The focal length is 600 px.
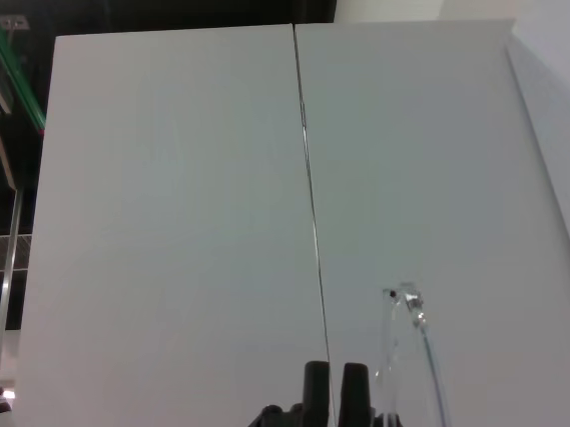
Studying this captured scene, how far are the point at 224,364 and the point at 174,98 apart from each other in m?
0.384

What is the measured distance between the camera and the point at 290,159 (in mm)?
848

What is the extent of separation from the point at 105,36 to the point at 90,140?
6.82 inches

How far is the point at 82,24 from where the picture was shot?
9.817 feet

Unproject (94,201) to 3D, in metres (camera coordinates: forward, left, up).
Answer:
(0.820, 0.254, 0.016)

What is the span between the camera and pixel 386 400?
2.397 feet

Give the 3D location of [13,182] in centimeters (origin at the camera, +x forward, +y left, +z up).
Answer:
(367.8, 161.0, 18.5)

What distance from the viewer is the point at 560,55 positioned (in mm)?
799

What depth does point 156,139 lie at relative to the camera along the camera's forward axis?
854mm

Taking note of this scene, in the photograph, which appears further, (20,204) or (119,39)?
(20,204)

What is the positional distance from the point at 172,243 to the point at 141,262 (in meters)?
0.046

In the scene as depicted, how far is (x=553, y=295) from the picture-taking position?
2.581 feet

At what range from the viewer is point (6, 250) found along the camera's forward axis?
3.725 m

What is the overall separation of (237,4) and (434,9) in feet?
5.659

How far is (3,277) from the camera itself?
12.138ft

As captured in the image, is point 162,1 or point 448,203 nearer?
point 448,203

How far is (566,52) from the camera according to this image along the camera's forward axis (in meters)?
0.787

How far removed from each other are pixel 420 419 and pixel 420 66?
0.505m

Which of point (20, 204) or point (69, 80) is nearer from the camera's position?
point (69, 80)

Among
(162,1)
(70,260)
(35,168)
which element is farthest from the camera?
(35,168)

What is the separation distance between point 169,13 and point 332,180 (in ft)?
8.027

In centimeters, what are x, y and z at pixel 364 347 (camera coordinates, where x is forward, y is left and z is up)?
(75.9, -9.9, -16.8)

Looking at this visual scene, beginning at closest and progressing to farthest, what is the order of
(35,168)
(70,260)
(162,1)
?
1. (70,260)
2. (162,1)
3. (35,168)
